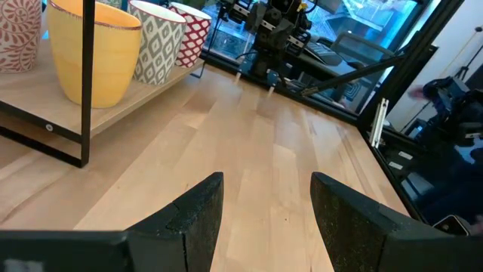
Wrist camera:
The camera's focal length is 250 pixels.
how do i move the hand so it points straight at the red-patterned white ceramic mug seen at x=17, y=63, left/right and up/down
(Unit: centimeters) Round it. Return JSON. Positive means right and down.
Answer:
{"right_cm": -28, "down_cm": -4}
How much more must the gripper move forward for its fingers to be level with the red-patterned white ceramic mug seen at x=17, y=63, in centimeters? Round it. Return JSON.
Answer:
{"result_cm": 20}
